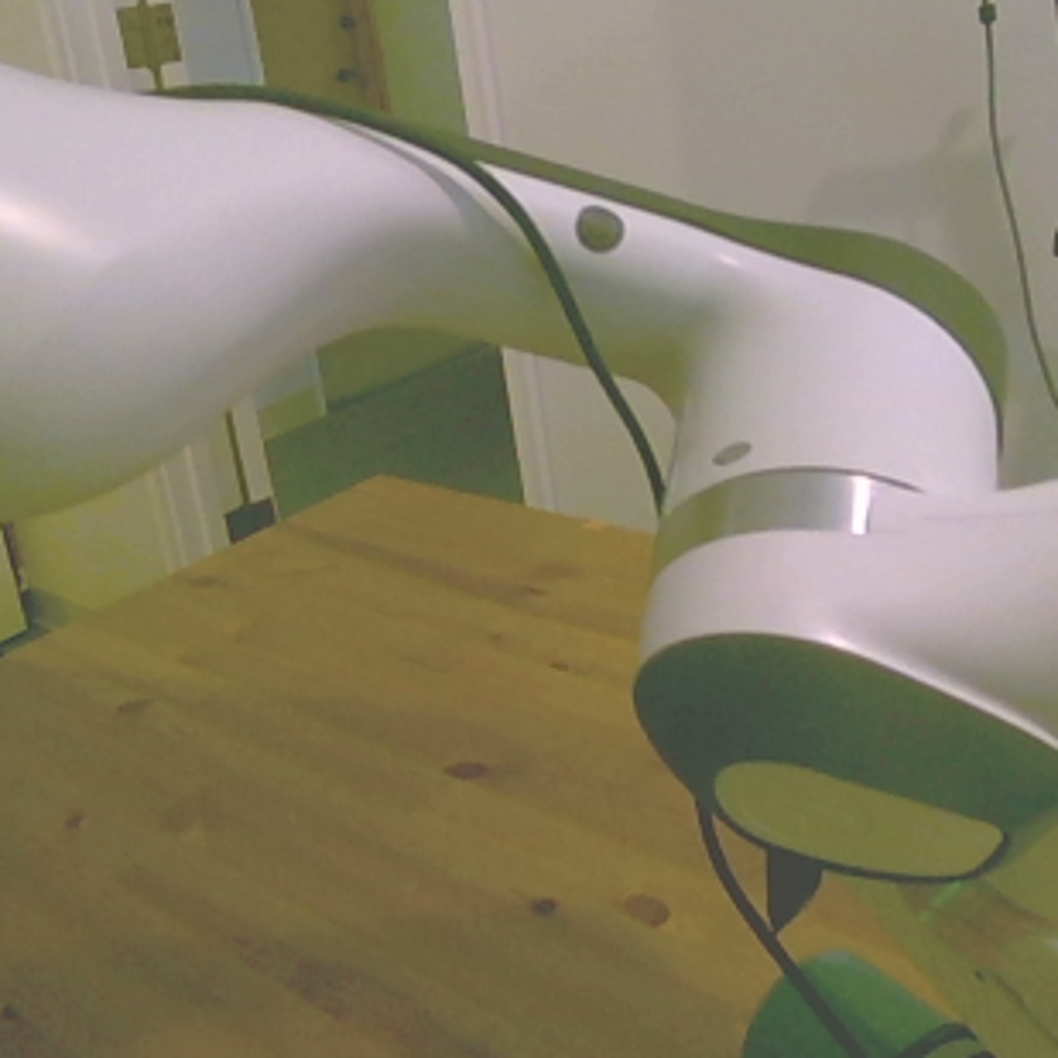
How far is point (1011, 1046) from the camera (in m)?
0.446
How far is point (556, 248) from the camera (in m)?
0.381
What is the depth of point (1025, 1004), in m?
0.433
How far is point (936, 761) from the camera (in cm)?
30.7
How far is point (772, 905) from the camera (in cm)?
55.7
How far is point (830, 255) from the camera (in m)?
0.395
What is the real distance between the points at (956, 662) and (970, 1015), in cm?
22.1
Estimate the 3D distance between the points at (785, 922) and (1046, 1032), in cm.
14.1
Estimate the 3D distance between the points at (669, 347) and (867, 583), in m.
0.114
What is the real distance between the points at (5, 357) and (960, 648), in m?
0.219
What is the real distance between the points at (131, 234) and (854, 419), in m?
0.184
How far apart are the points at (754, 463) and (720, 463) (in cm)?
1.1
